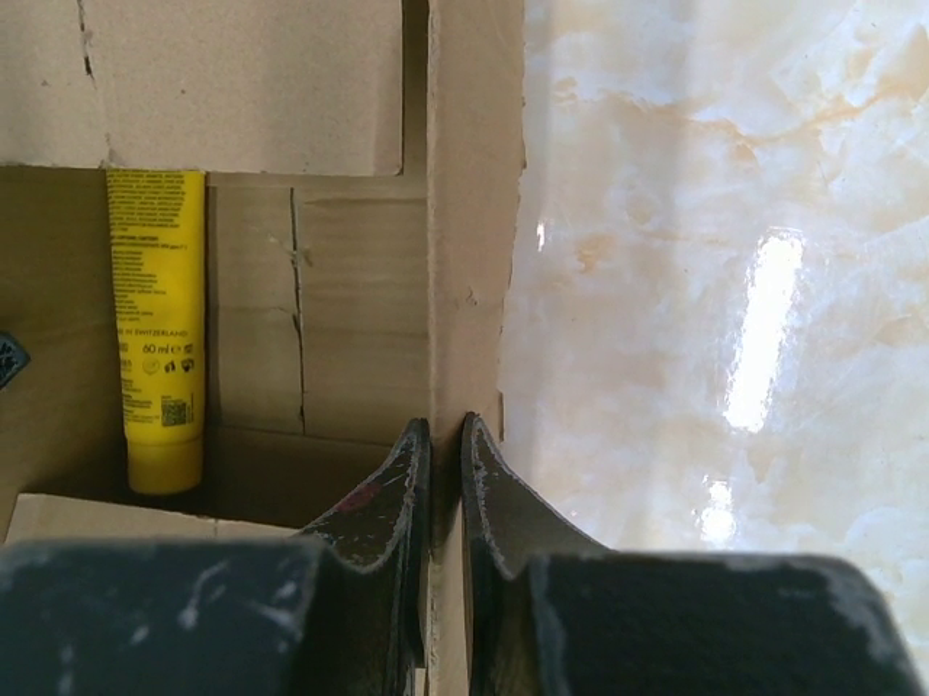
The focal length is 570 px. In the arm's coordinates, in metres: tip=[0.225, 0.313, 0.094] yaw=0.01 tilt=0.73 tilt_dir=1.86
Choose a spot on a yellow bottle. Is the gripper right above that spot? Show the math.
Yellow bottle: at (156, 206)
Where the gripper would land: (483, 391)
Error right in the picture ≈ -0.129 m
Error up in the picture ≈ 0.062 m
Picture right, in the arm's axes = (cos(yaw), sin(yaw)) = (cos(0.01), sin(0.01)) = (1.000, 0.010)
Picture up, in the arm's axes = (-sin(yaw), cos(yaw)) = (-0.010, 1.000)
Move = error right * picture right + error up * picture up = -0.129 * (1.000, 0.010) + 0.062 * (-0.010, 1.000) = (-0.130, 0.061) m
Goal = tip + move = (0.225, 0.313) + (-0.130, 0.061) = (0.095, 0.374) m
Distance to move = sqrt((-0.130)^2 + 0.061^2) = 0.144 m
Lined up (within 0.02 m)? 0.144 >= 0.02, so no
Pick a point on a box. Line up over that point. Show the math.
Box: at (388, 267)
Where the gripper would land: (483, 391)
Error right in the picture ≈ -0.045 m
Error up in the picture ≈ 0.040 m
Picture right, in the arm's axes = (cos(yaw), sin(yaw)) = (cos(0.01), sin(0.01)) = (1.000, 0.010)
Picture up, in the arm's axes = (-sin(yaw), cos(yaw)) = (-0.010, 1.000)
Move = error right * picture right + error up * picture up = -0.045 * (1.000, 0.010) + 0.040 * (-0.010, 1.000) = (-0.045, 0.040) m
Goal = tip + move = (0.225, 0.313) + (-0.045, 0.040) = (0.180, 0.353) m
Distance to move = sqrt((-0.045)^2 + 0.040^2) = 0.060 m
Lined up to begin with (within 0.02 m)? 0.060 >= 0.02, so no
